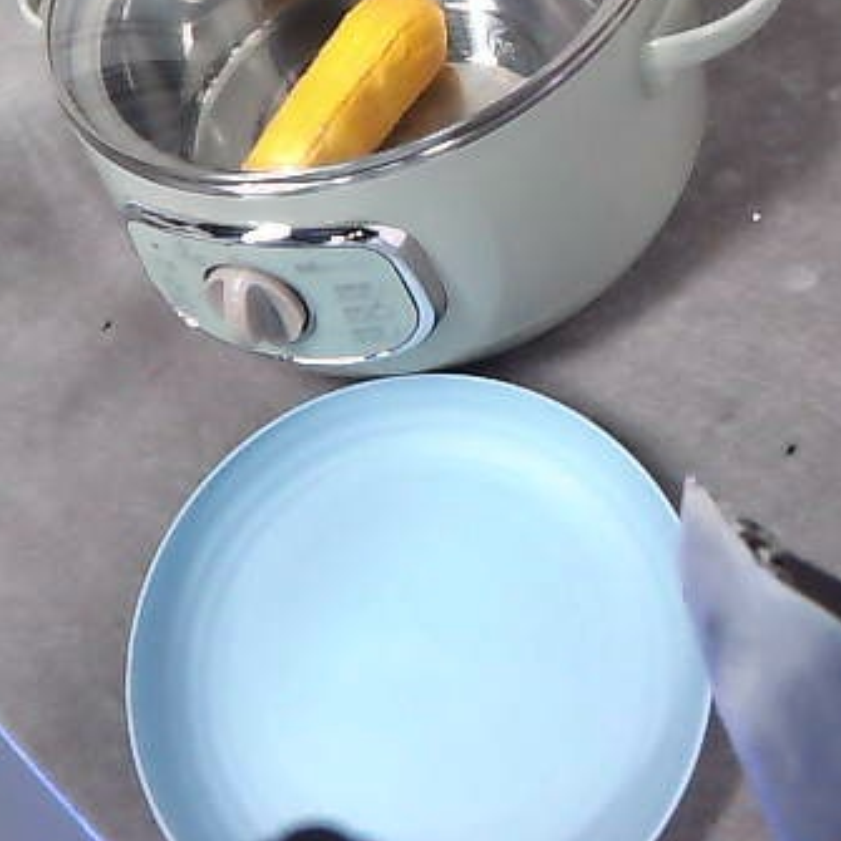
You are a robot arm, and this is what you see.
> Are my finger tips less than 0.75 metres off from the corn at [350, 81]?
yes
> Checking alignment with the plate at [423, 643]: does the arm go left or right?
right
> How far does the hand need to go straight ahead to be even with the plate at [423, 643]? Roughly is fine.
0.21 metres
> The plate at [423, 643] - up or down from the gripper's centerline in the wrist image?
down
